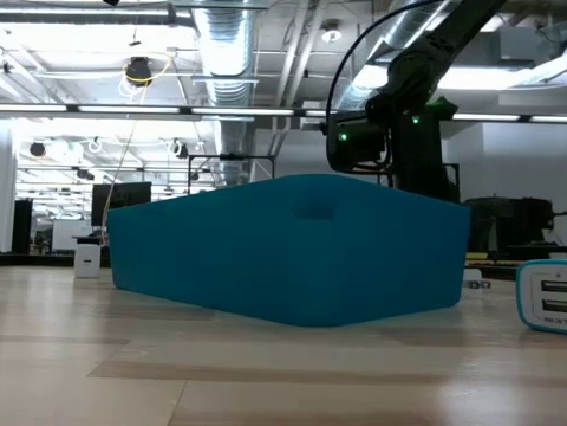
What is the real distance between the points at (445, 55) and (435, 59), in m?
0.012
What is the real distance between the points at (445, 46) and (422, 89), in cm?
5.5
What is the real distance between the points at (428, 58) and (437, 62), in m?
0.011
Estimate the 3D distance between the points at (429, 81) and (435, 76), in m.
0.008
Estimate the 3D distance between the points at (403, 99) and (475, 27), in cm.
10.9
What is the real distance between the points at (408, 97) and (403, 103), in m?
0.021
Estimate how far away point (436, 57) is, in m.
0.441
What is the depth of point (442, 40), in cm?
44.7
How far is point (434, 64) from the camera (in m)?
0.441
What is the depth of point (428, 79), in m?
0.441
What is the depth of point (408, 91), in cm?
45.2
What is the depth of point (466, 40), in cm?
46.1
